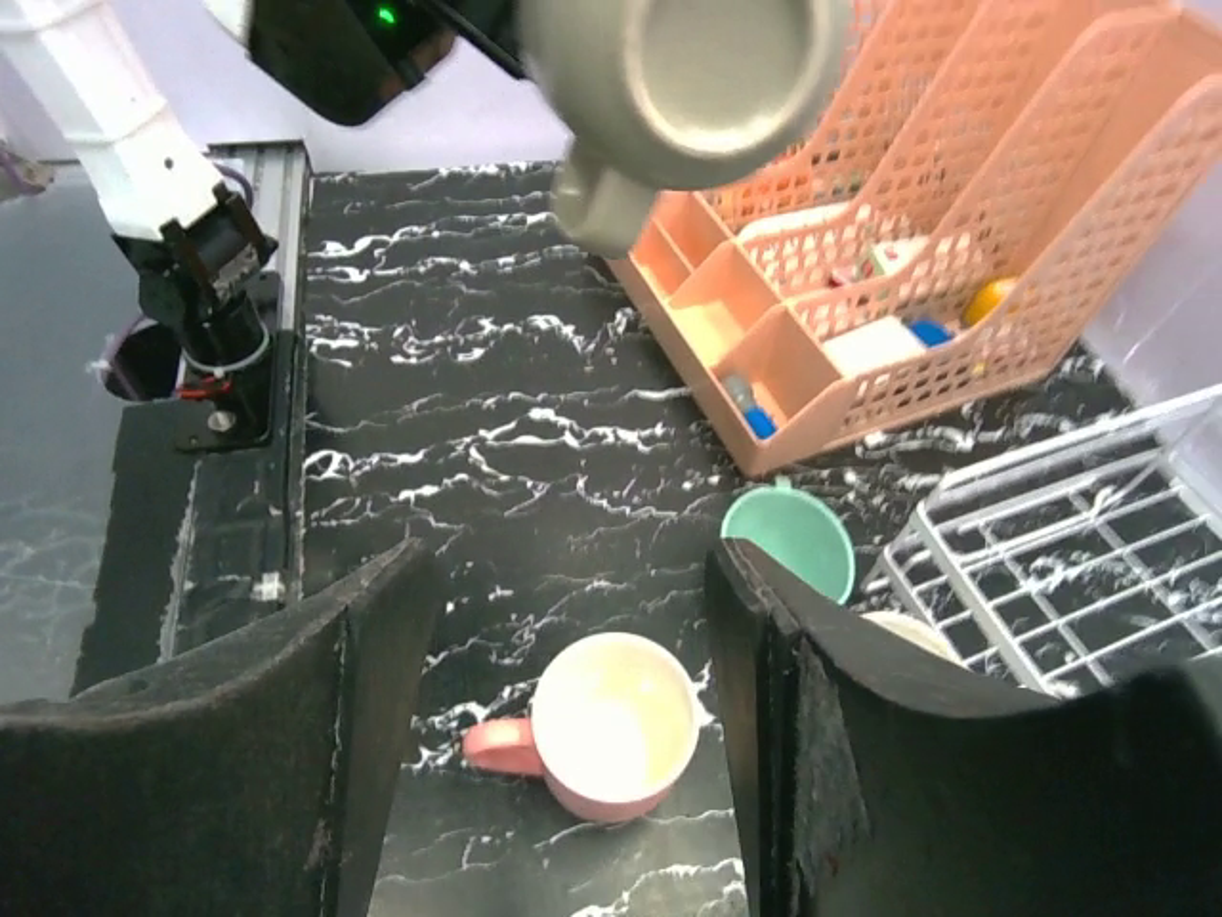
- i wonder if the pink cup is wider than 21 centimetres
- no
- depth from camera for the pink cup
Round it.
- roughly 38 centimetres
